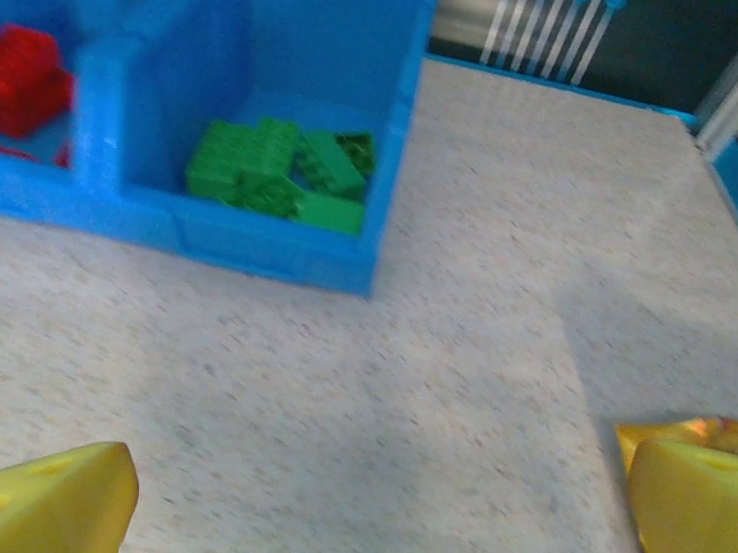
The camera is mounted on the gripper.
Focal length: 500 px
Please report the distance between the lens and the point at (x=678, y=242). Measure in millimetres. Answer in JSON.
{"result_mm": 405}
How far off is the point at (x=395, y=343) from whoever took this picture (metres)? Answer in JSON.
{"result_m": 0.297}
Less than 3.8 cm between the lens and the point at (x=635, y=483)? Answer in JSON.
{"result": false}
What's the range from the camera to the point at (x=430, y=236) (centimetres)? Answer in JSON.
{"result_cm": 36.1}
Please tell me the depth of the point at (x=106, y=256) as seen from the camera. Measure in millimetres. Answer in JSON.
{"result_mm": 302}
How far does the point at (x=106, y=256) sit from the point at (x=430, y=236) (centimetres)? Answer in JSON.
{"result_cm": 21.2}
